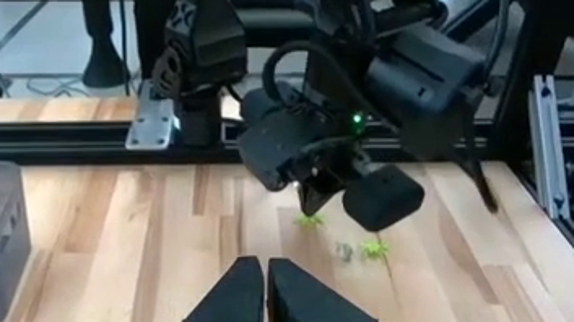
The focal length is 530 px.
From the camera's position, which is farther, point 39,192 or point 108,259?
point 39,192

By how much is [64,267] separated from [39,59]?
2.845 m

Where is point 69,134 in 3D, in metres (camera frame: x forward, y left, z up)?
(0.621, 0.268, 0.033)

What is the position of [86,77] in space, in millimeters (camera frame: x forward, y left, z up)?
(2631, 1032, 434)

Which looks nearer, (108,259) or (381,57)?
(381,57)

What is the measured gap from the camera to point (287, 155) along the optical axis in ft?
1.362

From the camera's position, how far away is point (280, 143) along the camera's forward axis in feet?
1.393

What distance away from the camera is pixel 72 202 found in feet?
1.750

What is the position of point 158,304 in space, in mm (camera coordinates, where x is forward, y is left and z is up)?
(426, 108, -120)

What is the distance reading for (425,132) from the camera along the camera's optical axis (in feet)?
1.222

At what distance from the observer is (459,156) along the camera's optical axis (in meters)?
0.632

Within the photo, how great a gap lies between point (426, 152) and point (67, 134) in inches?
17.20

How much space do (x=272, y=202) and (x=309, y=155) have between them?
0.488 feet

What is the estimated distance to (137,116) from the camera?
0.651m

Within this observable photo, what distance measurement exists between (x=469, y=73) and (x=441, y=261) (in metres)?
0.202

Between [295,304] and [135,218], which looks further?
[135,218]

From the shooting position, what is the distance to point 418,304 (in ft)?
1.475

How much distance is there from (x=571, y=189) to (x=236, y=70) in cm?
42.5

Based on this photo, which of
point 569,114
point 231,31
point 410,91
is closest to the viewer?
point 410,91

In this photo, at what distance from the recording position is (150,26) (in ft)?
2.730

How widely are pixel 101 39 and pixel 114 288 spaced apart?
2380 millimetres

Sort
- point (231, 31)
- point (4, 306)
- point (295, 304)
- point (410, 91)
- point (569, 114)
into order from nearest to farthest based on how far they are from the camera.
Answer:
point (295, 304) → point (410, 91) → point (4, 306) → point (231, 31) → point (569, 114)

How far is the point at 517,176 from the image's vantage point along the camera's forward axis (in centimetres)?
62.4
